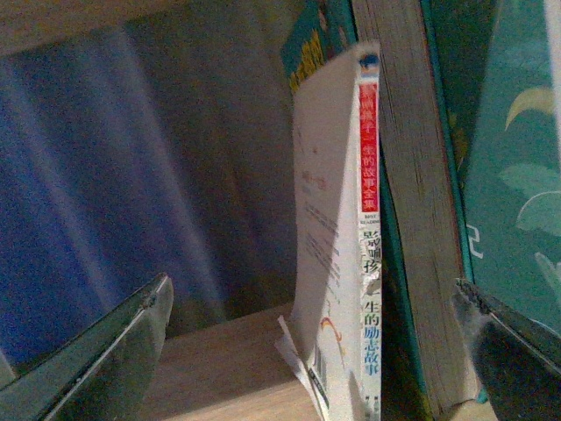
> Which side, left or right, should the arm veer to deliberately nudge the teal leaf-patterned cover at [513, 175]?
right
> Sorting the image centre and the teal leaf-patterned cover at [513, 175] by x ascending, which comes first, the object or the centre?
the centre
